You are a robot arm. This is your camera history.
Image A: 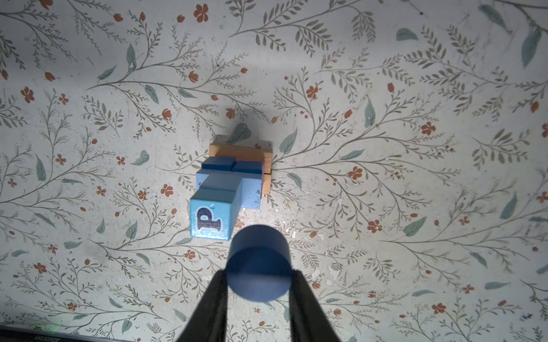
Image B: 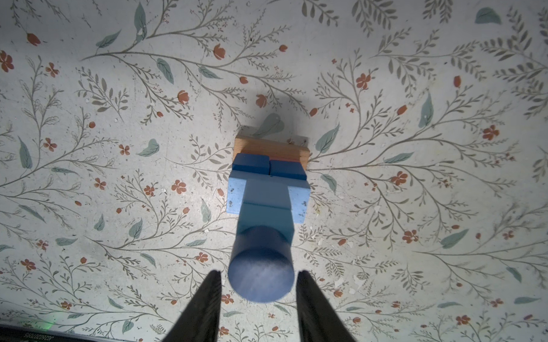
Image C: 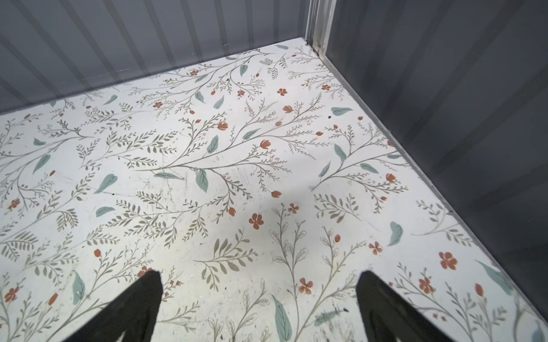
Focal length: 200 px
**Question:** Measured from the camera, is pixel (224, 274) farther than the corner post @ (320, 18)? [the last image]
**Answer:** nope

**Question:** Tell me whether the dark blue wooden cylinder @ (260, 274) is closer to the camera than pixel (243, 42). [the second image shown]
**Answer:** yep

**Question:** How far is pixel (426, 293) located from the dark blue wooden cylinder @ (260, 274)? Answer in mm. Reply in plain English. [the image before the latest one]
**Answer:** approx 308 millimetres

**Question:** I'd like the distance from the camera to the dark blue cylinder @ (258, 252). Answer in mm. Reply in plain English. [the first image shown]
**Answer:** I'd estimate 85 millimetres.

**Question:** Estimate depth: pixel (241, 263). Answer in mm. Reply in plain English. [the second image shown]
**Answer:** Around 87 millimetres.

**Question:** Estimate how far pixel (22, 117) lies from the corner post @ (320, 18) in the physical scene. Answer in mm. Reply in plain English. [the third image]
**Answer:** It comes to 580 millimetres.

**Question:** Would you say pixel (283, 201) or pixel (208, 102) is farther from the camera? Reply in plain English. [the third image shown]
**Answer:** That's pixel (208, 102).

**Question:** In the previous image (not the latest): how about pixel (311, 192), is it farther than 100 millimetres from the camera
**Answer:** yep

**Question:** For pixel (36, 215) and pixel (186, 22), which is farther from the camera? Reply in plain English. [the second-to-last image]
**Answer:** pixel (36, 215)

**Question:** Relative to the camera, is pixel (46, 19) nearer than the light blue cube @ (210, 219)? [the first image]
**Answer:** nope

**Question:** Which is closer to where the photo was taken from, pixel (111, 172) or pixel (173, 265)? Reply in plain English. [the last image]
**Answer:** Going with pixel (173, 265).

